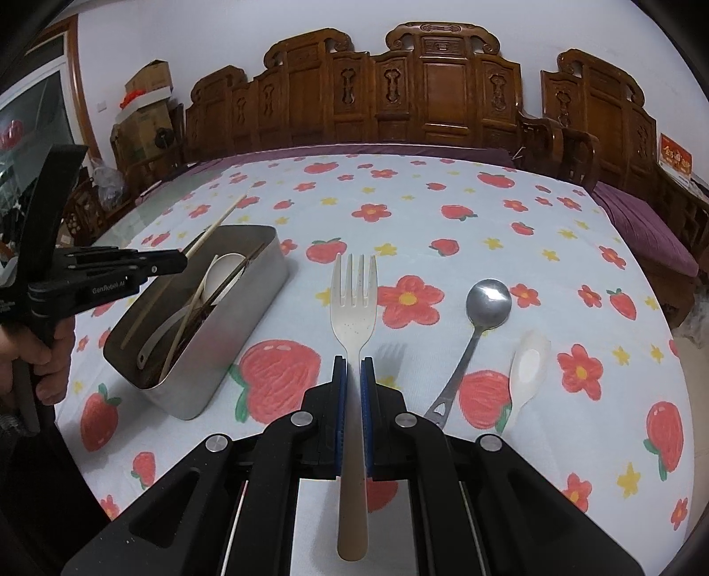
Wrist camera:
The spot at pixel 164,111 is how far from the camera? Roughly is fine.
129 cm
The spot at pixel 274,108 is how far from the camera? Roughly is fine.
121 cm
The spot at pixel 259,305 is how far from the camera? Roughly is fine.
25 cm
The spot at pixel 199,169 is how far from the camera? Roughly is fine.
137 cm
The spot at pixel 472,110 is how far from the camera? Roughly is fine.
90 cm
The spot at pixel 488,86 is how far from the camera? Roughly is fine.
81 cm
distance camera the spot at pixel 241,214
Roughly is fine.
45 cm
